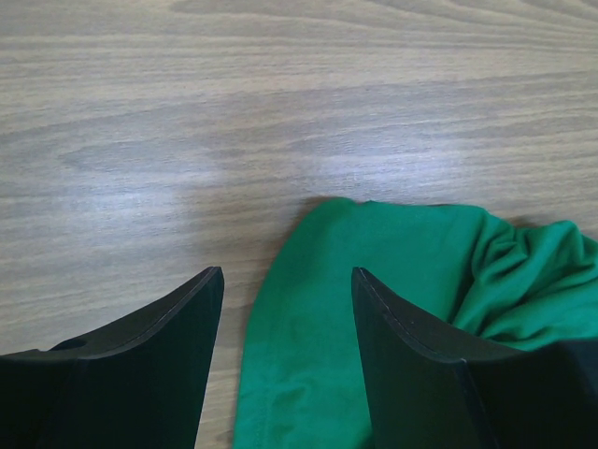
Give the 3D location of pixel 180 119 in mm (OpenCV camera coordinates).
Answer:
(-61, -56, 185)

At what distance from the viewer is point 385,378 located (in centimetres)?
9.2

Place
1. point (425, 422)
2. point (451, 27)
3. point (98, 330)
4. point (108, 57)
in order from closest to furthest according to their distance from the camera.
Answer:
point (425, 422) < point (98, 330) < point (108, 57) < point (451, 27)

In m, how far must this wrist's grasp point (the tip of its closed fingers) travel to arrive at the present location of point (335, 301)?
0.065

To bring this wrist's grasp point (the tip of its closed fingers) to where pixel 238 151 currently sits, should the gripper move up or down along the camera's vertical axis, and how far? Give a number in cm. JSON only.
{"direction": "up", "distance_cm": 6.0}

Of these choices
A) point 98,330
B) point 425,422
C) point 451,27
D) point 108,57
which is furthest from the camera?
point 451,27

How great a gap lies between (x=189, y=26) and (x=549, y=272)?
0.231 m

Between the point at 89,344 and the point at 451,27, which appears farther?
the point at 451,27

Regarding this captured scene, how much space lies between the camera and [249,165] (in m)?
0.195

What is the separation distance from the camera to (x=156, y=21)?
6.95 inches

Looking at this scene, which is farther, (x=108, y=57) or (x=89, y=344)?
(x=108, y=57)

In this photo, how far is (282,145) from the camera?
19.6cm

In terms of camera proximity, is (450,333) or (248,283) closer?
(450,333)

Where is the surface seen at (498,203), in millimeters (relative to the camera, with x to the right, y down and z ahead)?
(121, -16, 222)

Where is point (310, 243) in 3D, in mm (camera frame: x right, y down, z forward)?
(5, 8, 199)

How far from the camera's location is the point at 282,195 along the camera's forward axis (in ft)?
0.656

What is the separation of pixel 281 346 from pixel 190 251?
73 millimetres

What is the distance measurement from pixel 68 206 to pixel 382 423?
17.6cm

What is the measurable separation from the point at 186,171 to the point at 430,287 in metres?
0.153

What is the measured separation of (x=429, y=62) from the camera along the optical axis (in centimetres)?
20.2

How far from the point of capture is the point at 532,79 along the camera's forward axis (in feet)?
0.701

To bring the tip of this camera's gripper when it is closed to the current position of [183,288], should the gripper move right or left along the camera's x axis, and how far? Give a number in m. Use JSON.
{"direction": "left", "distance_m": 0.032}

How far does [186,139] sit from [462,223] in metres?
0.161

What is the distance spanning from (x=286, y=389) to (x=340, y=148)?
0.139 m

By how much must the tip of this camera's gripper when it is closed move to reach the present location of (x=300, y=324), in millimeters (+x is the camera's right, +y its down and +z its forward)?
(6, 34, 54)

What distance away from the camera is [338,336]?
0.681 ft

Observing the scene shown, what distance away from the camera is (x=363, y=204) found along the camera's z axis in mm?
202
